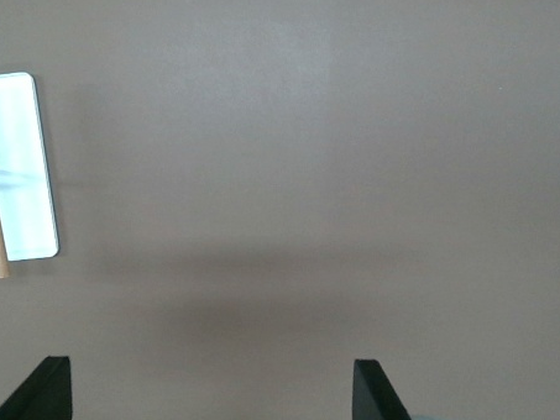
[request] Are the camera and pixel x=55, y=263 separated by more than 40 in? Format: JSON
[reply] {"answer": false}
[request] Estimate the distance from the camera to pixel x=50, y=316. Answer in inches. Format: JSON
[reply] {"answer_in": 25.0}
[request] Depth of pixel x=310, y=393 from the viewer, in inches? Format: JSON
[reply] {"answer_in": 26.4}
[request] Next, the distance between pixel x=465, y=138 and pixel x=50, y=316. Answer in inches. Format: JSON
[reply] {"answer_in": 23.5}
[request] How far from pixel x=436, y=78 is pixel x=310, y=393, in inches? Format: JSON
[reply] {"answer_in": 17.7}
[request] I want to know how far pixel x=465, y=138 is from the camera. Answer in inches. Format: JSON
[reply] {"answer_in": 24.6}
[request] Could you estimate how far pixel x=215, y=3 is from the camera, in inches? Format: JSON
[reply] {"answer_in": 22.9}
